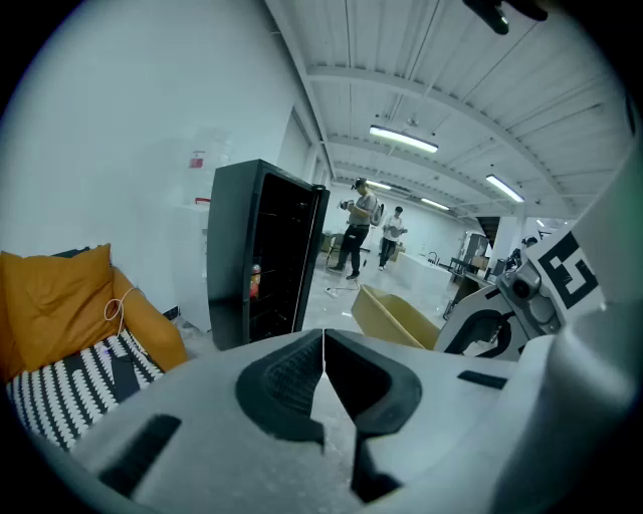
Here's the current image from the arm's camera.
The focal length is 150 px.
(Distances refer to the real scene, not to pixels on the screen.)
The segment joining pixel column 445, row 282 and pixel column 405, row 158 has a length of 2.78 m.
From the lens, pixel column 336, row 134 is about 2.82 m away.
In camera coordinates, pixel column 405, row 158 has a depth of 2.75 m.
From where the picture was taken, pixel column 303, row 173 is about 3.16 m away.
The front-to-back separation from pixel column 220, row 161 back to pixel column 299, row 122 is 1.53 m.
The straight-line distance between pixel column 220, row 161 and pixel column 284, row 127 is 1.40 m.
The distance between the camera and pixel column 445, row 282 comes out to 2.53 m.
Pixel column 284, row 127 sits 1.53 m from the camera.
